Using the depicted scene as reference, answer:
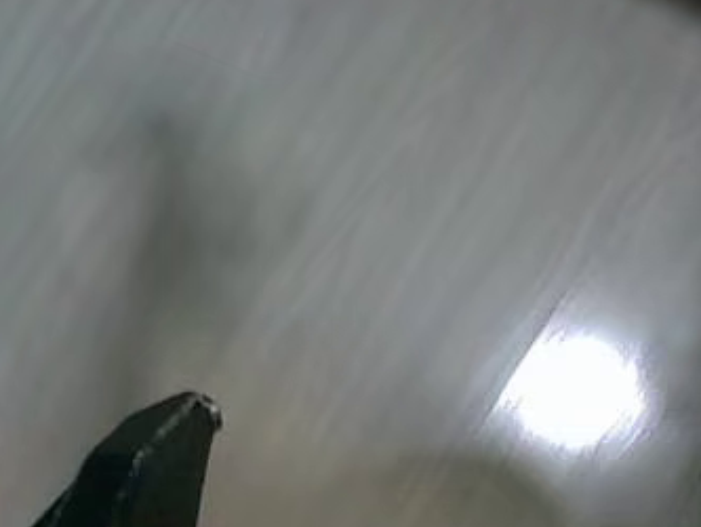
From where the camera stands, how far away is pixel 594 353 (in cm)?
62.7

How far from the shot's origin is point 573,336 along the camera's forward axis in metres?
0.629

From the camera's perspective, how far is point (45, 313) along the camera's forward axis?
0.680 meters

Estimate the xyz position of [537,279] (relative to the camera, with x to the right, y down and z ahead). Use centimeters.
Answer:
(14.0, 1.2, 63.3)

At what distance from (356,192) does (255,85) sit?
117 mm

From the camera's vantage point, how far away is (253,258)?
25.91 inches

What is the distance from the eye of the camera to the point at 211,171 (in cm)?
67.0

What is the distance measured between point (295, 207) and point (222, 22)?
160 millimetres

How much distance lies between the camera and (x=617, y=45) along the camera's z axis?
63.8 centimetres

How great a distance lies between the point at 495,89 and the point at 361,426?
275mm

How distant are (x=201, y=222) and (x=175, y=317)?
75mm

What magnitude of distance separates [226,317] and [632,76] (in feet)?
1.173

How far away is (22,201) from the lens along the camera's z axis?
69.3 cm

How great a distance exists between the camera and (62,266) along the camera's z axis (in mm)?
681

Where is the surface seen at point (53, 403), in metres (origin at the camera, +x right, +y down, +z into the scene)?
(-0.229, 0.108, 0.674)

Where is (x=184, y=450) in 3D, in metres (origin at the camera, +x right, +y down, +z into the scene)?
(-0.019, 0.022, 0.100)

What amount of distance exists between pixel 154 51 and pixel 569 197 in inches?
13.54

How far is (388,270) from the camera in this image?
645 mm
